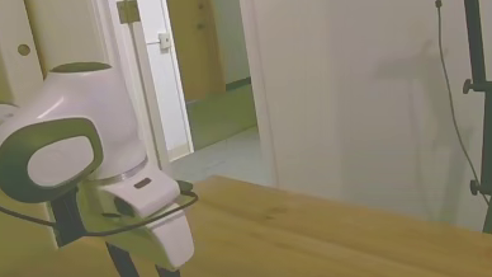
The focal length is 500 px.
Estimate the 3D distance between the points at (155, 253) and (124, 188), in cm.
9.1
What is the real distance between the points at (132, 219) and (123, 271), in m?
0.157
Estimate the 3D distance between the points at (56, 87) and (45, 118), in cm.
4.2
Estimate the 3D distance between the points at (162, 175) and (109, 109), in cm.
10.8
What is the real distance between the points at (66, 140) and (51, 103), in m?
0.047
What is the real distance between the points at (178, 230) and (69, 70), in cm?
22.5
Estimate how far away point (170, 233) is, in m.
0.598
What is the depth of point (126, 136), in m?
0.596
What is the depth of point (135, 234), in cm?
63.5
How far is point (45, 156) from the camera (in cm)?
51.3
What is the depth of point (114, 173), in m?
0.597
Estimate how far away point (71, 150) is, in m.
0.532
